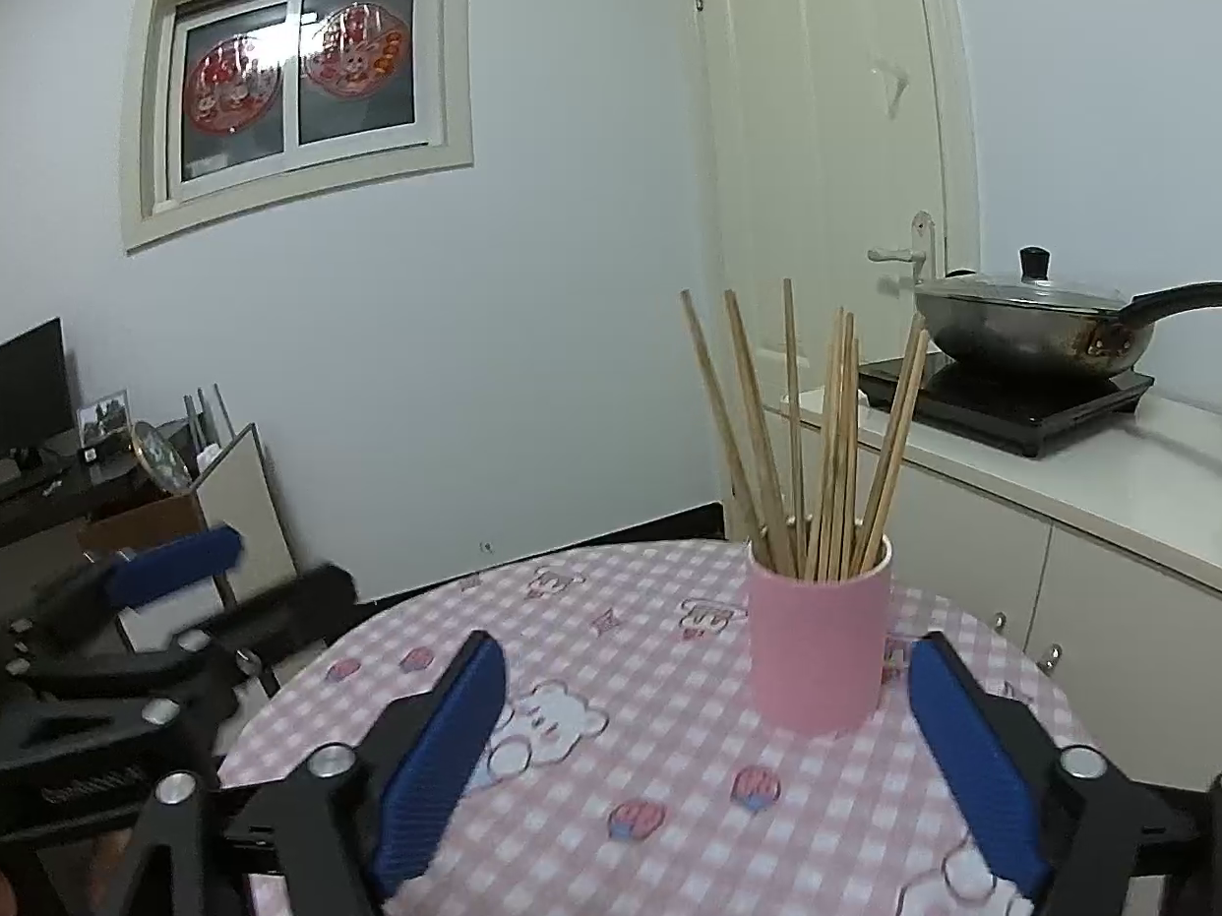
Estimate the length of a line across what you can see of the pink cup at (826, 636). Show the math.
True size ≈ 7.4 cm
Opposite edges: (750, 636), (885, 636)
Apparent size = 885 − 750 = 135 px
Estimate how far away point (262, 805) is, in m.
0.061
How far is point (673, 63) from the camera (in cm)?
151.9
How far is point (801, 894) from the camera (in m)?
0.228
